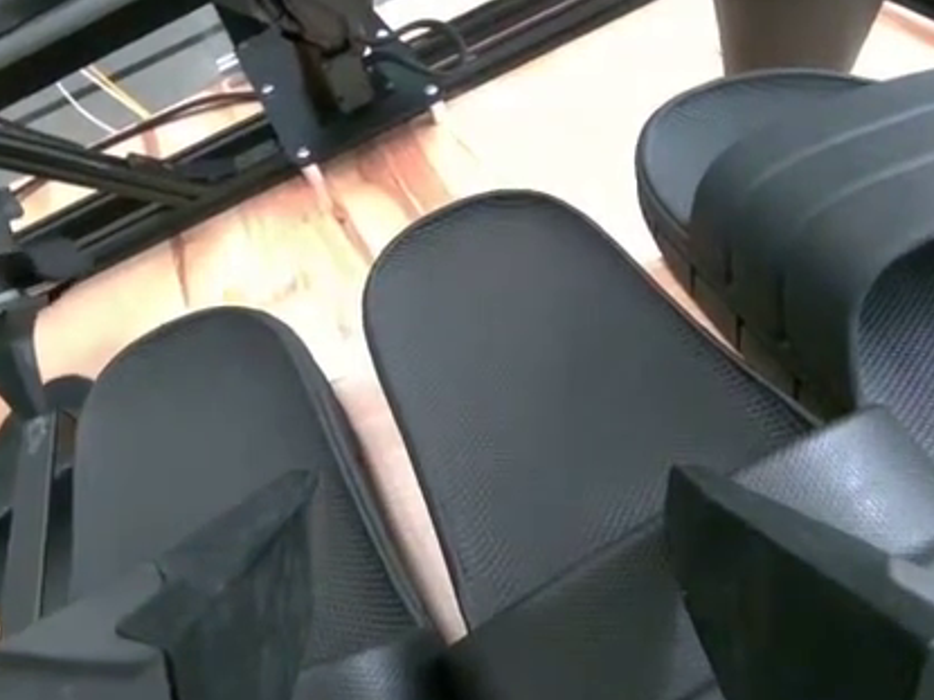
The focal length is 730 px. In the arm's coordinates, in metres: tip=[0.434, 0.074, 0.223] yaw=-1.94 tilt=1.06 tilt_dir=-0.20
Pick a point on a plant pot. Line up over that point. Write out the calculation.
Plant pot: pixel (797, 10)
Where the gripper would land: (559, 616)
Offset right in the image ≈ 0.162 m
Offset up in the image ≈ 0.371 m
Image right, in the arm's axes = (cos(yaw), sin(yaw)) = (cos(-1.94), sin(-1.94)) = (-0.361, -0.933)
Image up, in the arm's axes = (-sin(yaw), cos(yaw)) = (0.933, -0.361)
Move = offset right × image right + offset up × image up = 0.162 × (-0.361, -0.933) + 0.371 × (0.933, -0.361) = (0.288, -0.285) m
New position = tip + move = (0.434, 0.074) + (0.288, -0.285) = (0.722, -0.211) m
Length of the move = √(0.288² + (-0.285)²) = 0.405 m
Lined up to begin with (within 0.02 m)? 0.405 ≥ 0.02, so no
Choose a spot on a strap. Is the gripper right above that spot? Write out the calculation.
Strap: pixel (932, 151)
Where the gripper would land: (559, 616)
Offset right in the image ≈ 0.096 m
Offset up in the image ≈ 0.084 m
Image right, in the arm's axes = (cos(yaw), sin(yaw)) = (cos(-1.94), sin(-1.94)) = (-0.361, -0.933)
Image up, in the arm's axes = (-sin(yaw), cos(yaw)) = (0.933, -0.361)
Move = offset right × image right + offset up × image up = 0.096 × (-0.361, -0.933) + 0.084 × (0.933, -0.361) = (0.044, -0.120) m
New position = tip + move = (0.434, 0.074) + (0.044, -0.120) = (0.478, -0.046) m
Length of the move = √(0.044² + (-0.120)²) = 0.128 m
Lined up (within 0.02 m)? 0.128 ≥ 0.02, so no
